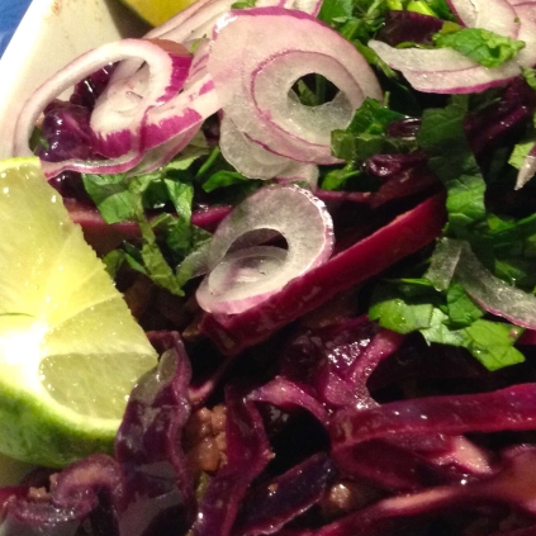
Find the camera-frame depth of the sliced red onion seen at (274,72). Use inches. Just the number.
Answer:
9.6
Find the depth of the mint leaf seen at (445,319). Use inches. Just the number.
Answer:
9.3
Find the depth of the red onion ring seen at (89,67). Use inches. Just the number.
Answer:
11.0
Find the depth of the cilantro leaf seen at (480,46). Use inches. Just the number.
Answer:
9.3
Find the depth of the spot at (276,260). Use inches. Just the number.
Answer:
9.7
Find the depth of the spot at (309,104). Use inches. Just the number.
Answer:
10.1
